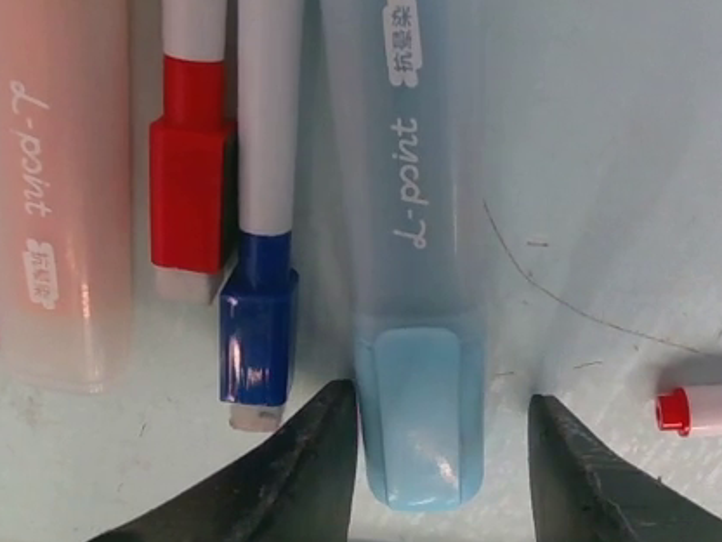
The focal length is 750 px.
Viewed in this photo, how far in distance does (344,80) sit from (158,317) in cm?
6.2

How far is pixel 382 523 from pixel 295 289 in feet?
0.21

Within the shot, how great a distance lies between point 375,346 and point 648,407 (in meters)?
0.06

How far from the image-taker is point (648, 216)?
0.421 ft

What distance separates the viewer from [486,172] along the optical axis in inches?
5.05

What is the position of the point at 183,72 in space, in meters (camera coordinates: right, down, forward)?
(-0.026, -0.029, 0.115)

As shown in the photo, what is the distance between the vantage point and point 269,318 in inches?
5.12

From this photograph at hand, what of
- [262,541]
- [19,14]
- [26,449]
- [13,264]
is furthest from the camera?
[26,449]

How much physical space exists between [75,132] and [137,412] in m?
0.07

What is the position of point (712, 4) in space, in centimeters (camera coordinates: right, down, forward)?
(5.4, -4.1, 11.2)

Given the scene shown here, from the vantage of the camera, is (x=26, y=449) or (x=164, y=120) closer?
(x=164, y=120)

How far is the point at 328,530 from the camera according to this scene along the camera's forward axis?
10.9cm

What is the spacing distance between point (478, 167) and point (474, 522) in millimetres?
84

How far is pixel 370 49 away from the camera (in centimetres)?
10.8

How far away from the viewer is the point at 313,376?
15.0cm

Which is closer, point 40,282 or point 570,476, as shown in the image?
point 570,476

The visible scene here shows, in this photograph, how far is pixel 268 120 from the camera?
119 millimetres

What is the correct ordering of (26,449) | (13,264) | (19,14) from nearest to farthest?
(19,14), (13,264), (26,449)

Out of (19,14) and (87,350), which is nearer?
(19,14)

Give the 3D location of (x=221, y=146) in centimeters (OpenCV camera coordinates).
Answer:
(-2.1, -1.9, 11.8)

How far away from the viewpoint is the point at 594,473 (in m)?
0.09

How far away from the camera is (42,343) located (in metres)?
0.14

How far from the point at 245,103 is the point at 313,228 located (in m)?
0.03
